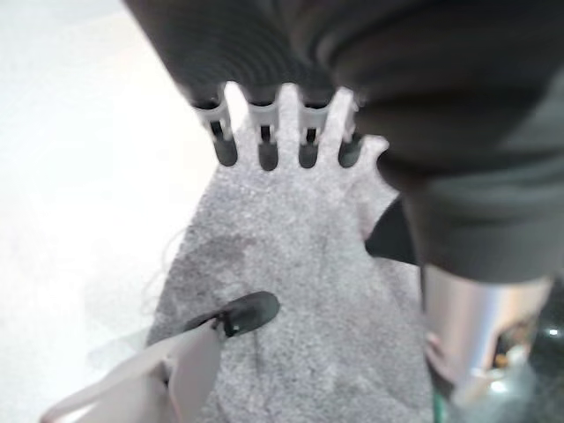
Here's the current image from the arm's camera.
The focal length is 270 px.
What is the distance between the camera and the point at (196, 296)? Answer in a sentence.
The point at (196, 296) is at a depth of 23.0 inches.
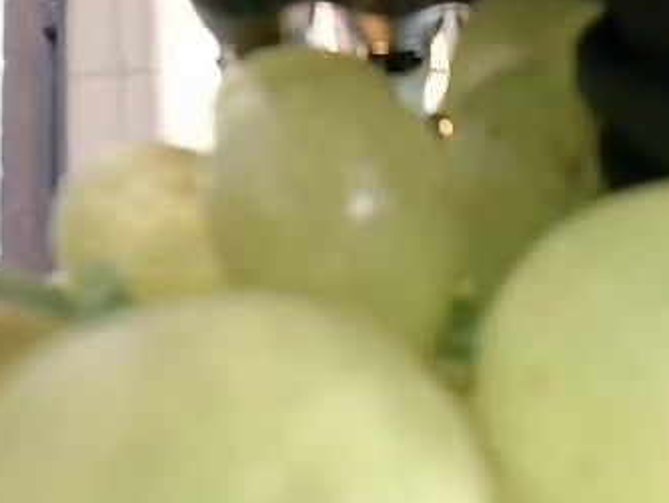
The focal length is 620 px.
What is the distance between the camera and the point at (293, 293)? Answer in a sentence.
The point at (293, 293) is at a depth of 2.4 inches.
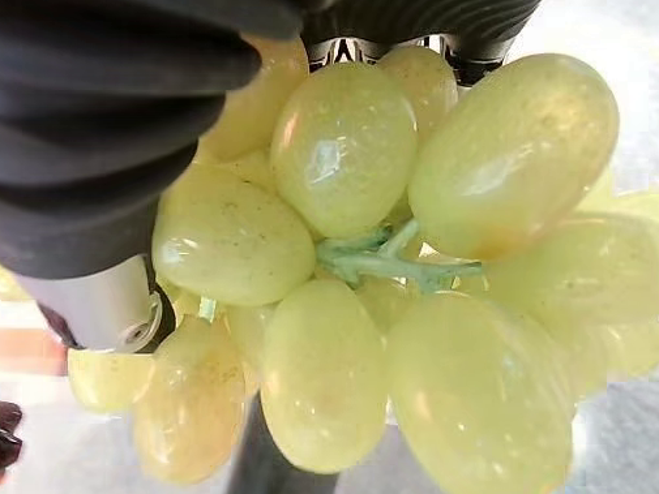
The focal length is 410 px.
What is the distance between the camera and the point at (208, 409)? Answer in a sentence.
The point at (208, 409) is at a depth of 3.4 inches.
